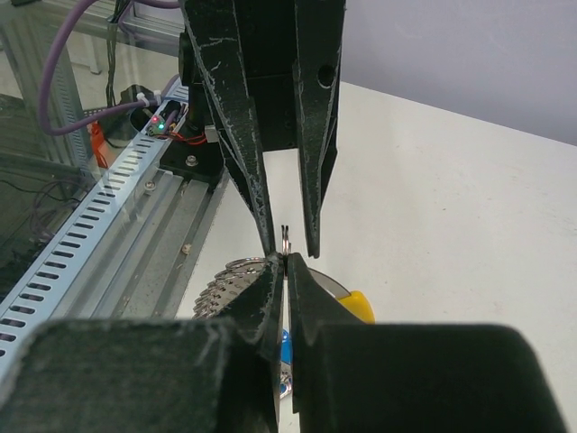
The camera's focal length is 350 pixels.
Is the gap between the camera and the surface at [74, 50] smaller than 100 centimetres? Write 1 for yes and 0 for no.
1

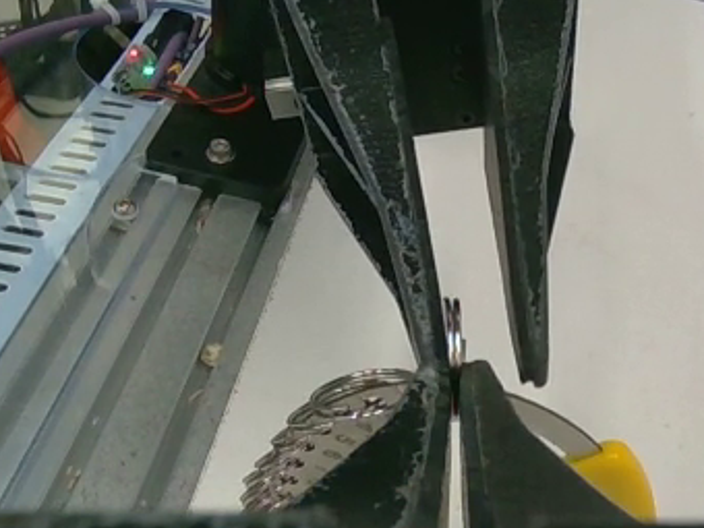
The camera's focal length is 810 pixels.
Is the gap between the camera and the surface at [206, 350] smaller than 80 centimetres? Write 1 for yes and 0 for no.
1

